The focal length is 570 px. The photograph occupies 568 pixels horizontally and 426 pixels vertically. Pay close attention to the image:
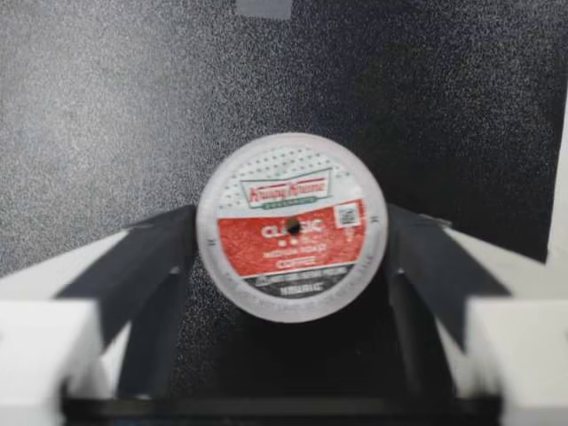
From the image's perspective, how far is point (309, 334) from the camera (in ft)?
0.616

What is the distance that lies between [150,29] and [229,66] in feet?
0.096

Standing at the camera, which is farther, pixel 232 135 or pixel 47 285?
pixel 232 135

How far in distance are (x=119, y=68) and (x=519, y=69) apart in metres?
0.132

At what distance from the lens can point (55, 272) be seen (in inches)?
3.10

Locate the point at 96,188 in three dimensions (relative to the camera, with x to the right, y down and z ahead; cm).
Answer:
(-6.2, -1.1, 19.1)

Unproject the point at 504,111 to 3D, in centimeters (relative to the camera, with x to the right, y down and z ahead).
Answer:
(7.2, -3.6, 18.3)

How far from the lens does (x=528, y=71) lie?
18.3 centimetres

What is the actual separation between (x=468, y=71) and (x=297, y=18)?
5.8cm

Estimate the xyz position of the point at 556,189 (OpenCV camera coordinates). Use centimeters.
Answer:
(8.9, -1.0, 18.3)

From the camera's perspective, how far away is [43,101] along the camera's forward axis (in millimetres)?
191

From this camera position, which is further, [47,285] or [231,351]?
[231,351]

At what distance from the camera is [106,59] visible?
0.190 metres

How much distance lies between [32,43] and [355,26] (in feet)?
0.357

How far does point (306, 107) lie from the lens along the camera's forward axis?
186 millimetres

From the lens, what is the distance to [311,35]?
18.6cm

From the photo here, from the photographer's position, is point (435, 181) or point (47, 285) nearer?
point (47, 285)

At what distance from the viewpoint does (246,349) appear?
0.189 m

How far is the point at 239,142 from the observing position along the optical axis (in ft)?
0.616

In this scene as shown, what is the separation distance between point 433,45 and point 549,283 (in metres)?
0.130

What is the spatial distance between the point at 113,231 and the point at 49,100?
0.162 feet
